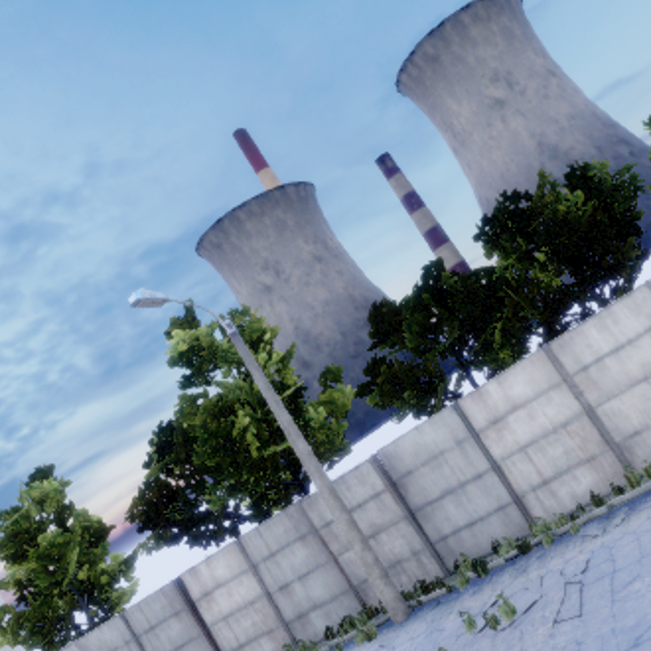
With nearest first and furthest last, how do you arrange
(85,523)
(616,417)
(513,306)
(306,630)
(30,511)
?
(616,417) < (513,306) < (306,630) < (30,511) < (85,523)

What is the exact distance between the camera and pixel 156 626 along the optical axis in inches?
926

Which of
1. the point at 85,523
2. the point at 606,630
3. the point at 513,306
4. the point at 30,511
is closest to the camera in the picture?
the point at 606,630

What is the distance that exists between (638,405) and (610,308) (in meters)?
2.32

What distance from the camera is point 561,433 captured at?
1513 cm

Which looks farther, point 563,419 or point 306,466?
point 306,466

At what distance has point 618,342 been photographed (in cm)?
1394

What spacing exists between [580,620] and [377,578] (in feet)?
22.5

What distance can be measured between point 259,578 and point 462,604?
7.76 metres

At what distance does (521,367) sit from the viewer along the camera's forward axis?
50.2ft

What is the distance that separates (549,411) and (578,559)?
341 cm

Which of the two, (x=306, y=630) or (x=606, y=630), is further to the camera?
(x=306, y=630)

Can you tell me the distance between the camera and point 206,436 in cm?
2078

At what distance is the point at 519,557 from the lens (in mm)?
15377

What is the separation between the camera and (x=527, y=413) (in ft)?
50.8

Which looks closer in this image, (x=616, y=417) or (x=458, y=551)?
(x=616, y=417)

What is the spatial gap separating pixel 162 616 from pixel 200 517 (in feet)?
16.0

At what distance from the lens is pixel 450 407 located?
16.5 m

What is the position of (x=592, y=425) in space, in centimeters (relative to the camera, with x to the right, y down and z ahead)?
(646, 237, 1468)

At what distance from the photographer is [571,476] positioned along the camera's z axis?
1524cm

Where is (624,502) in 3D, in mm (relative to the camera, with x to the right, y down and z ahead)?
(6767, 3929, 13889)

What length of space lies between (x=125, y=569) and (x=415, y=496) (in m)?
16.6

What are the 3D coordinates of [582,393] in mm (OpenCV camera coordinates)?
(6228, 1622, 14643)
